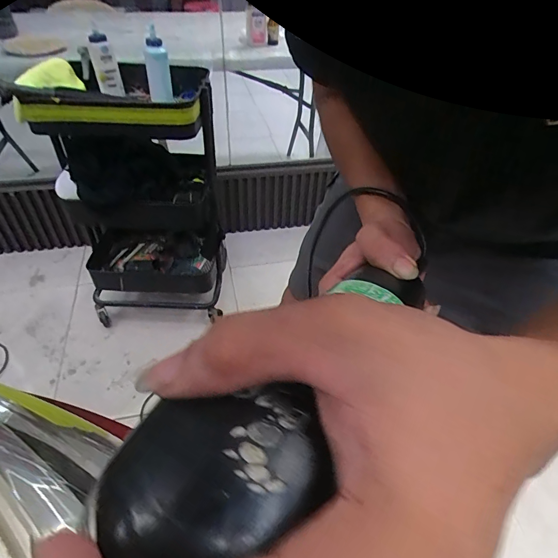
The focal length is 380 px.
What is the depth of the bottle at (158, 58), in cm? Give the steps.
Endpoints: (151, 23), (162, 103)
Real size ~ 20.5 cm
Apparent size = sqrt((162 - 151)**2 + (103 - 23)**2) = 81 px
Distance from the camera = focal length * real size / apparent size = 380 * 20.5 / 81 = 96.2 cm
